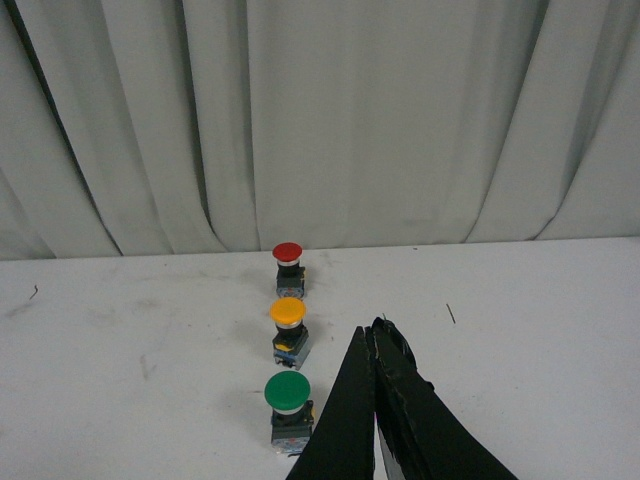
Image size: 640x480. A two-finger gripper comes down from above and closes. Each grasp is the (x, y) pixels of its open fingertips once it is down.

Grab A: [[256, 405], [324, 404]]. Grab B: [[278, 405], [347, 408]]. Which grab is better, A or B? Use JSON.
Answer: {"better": "A", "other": "finger_hits_object"}

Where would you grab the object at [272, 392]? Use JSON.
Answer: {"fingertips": [[256, 416], [322, 405]]}

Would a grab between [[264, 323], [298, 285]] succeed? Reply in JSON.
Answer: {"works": false, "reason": "slips"}

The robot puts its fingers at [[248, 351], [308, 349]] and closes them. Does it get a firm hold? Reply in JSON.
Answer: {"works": false, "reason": "slips"}

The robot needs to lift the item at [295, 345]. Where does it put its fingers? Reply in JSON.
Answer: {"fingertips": [[263, 332], [316, 326]]}

